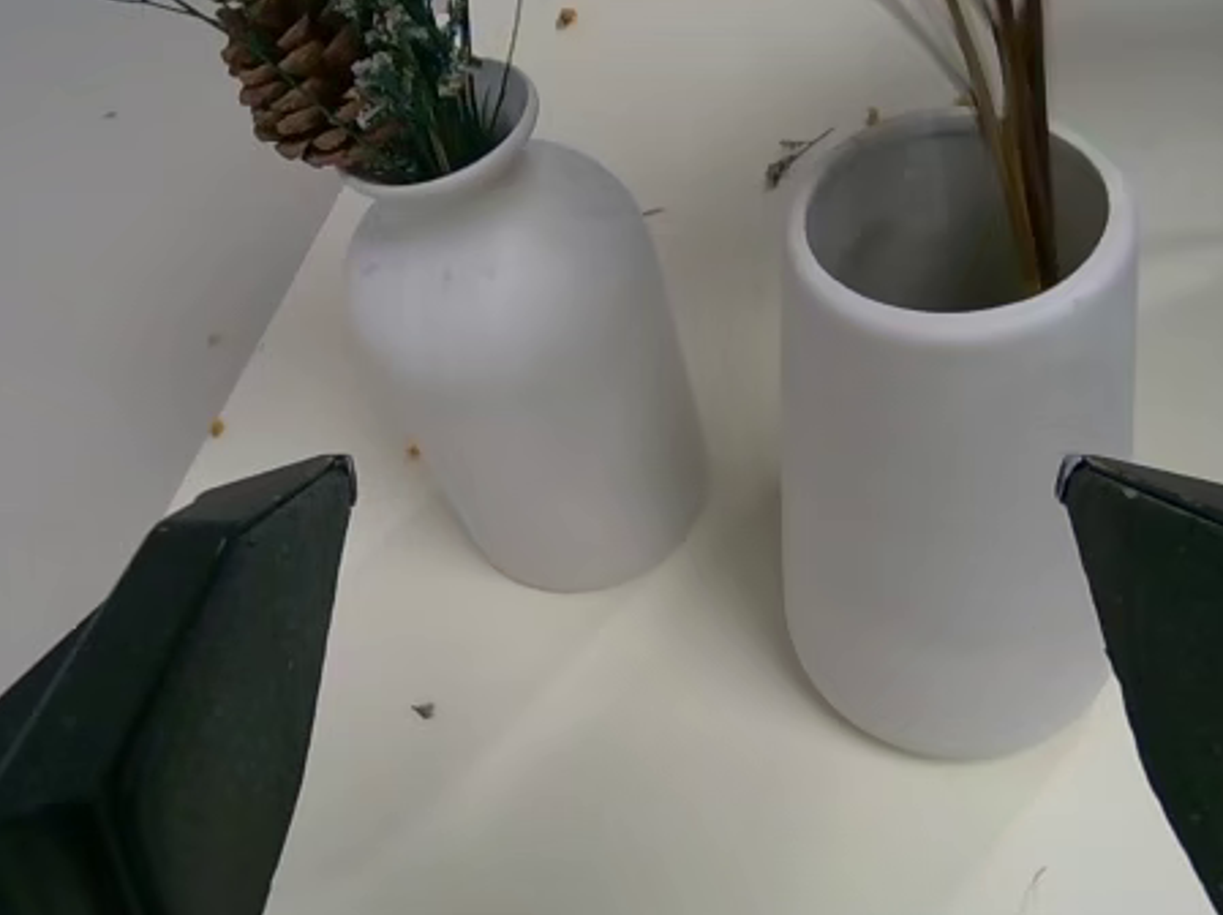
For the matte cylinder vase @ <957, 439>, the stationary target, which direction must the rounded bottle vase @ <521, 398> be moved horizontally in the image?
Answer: right
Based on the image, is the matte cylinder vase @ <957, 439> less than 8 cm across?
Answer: yes
